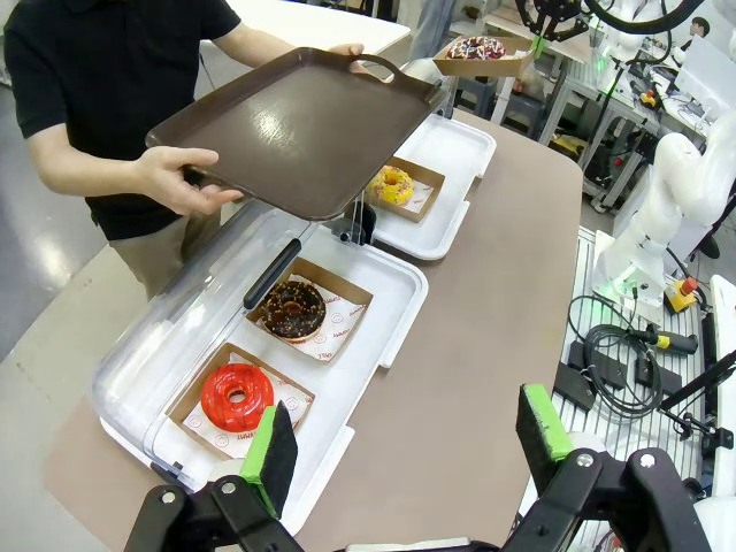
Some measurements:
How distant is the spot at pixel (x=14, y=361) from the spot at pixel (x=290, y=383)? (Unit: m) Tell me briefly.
The distance from the spot at pixel (x=290, y=383) to the spot at pixel (x=14, y=361) is 1.490 metres.
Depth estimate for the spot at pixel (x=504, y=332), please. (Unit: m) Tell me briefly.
The spot at pixel (x=504, y=332) appears at a camera distance of 0.642 metres.
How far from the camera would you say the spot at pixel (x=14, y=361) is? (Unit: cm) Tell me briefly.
The camera sees the spot at pixel (x=14, y=361) at a depth of 120.7 centimetres.
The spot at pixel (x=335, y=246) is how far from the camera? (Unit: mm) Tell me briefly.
The range from the camera to the spot at pixel (x=335, y=246) is 669 millimetres.
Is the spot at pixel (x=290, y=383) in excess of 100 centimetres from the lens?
no
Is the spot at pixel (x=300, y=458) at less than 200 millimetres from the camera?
no
